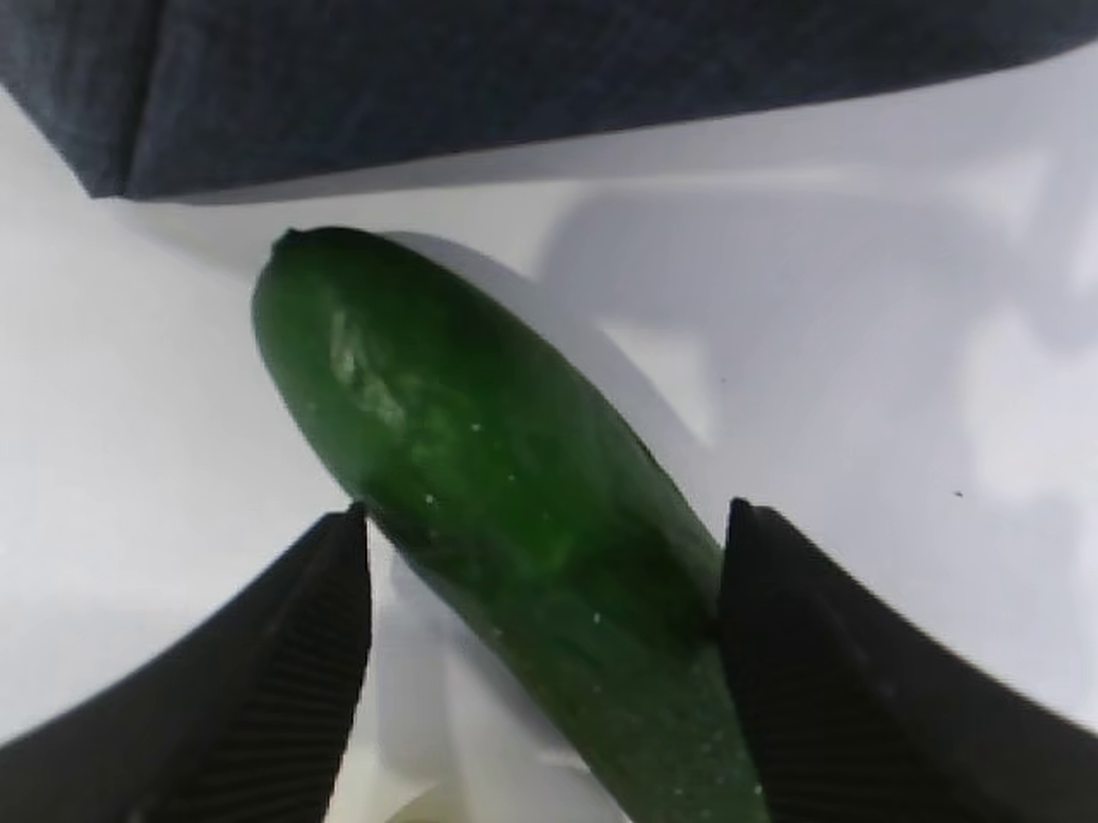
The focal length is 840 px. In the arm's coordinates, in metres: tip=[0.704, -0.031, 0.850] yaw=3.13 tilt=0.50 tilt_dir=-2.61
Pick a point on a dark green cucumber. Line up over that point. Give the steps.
Dark green cucumber: pixel (501, 472)
Going straight down, the gripper lands at: (545, 556)
Gap right in the image: about -0.008 m
Gap up in the image: about 0.014 m
Image right, in the arm's axes = (cos(yaw), sin(yaw)) = (cos(3.13), sin(3.13)) = (-1.000, 0.012)
Image up, in the arm's axes = (-sin(yaw), cos(yaw)) = (-0.012, -1.000)
Move = gap right * image right + gap up * image up = -0.008 * (-1.000, 0.012) + 0.014 * (-0.012, -1.000) = (0.008, -0.014) m
Target = tip + move = (0.704, -0.031) + (0.008, -0.014) = (0.712, -0.045) m
Distance to move = sqrt(0.008^2 + (-0.014)^2) = 0.016 m
Lined up to begin with (within 0.02 m)? 0.016 < 0.02, so yes
